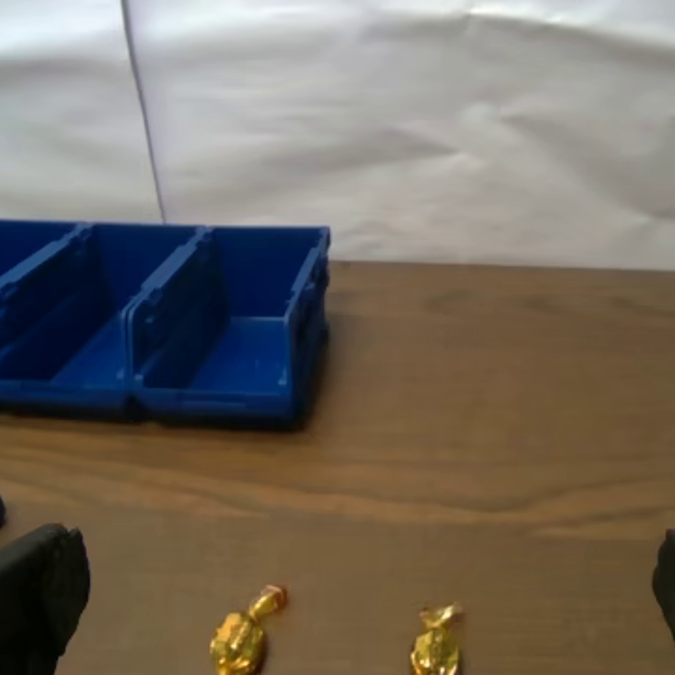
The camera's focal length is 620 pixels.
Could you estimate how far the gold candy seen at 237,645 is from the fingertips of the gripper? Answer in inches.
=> About 7.3 inches.
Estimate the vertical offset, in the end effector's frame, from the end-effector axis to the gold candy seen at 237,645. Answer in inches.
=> Down: 6.0 inches.
